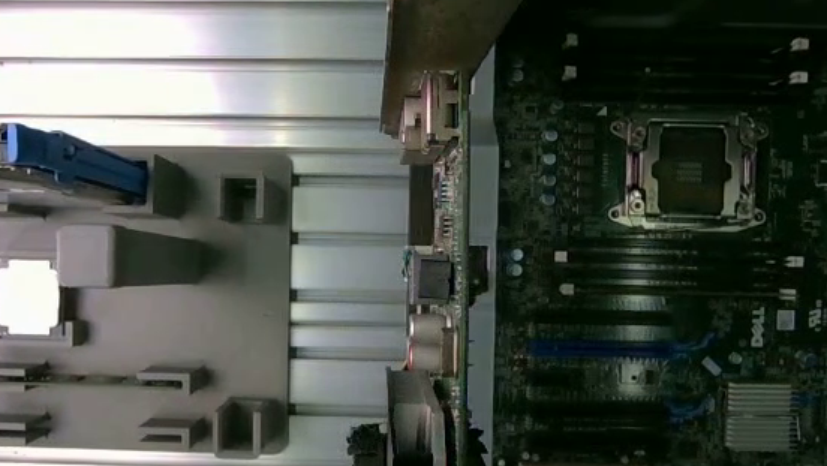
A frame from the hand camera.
[request] If the grey parts holder located at (180, 300) were dragged vertically to the bottom of the photo, would the bottom-right quarter contain it?
[1] no
[2] yes
[reply] [1] no
[request] If someone claimed the square chip located at (692, 170) is smaller than the grey parts holder located at (180, 300), would they be in error?
[1] no
[2] yes
[reply] [1] no
